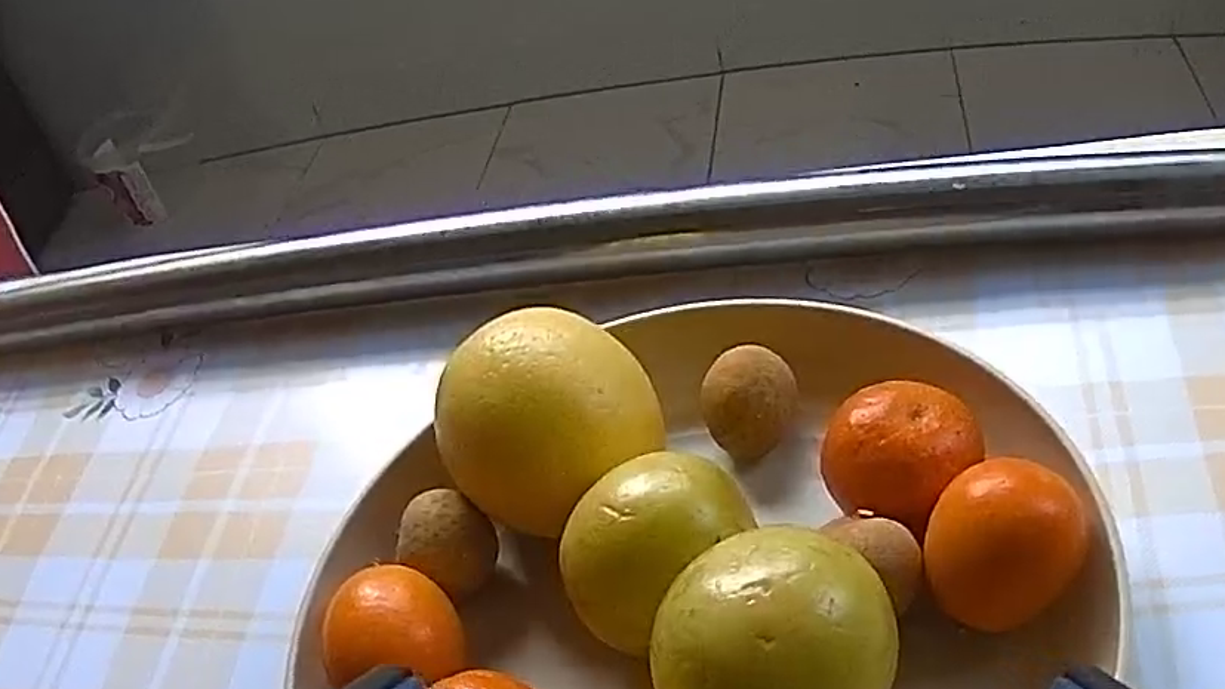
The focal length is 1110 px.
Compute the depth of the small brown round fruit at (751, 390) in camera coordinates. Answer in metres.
0.287m
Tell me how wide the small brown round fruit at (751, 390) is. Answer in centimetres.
2.7cm
